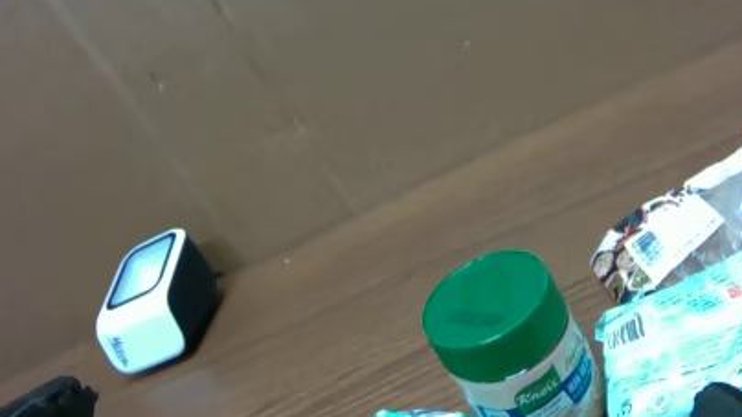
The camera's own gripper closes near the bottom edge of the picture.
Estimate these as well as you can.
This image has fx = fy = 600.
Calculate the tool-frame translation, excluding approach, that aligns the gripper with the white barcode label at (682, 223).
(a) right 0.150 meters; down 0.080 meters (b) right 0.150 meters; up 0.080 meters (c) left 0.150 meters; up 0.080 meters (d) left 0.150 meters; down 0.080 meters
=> a
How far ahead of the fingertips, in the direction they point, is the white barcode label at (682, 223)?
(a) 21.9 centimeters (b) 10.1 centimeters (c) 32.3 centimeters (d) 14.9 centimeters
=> a
